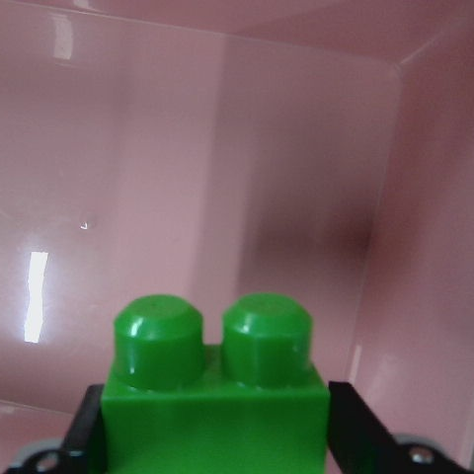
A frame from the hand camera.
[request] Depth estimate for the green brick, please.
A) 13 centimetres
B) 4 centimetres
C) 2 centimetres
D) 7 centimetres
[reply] A
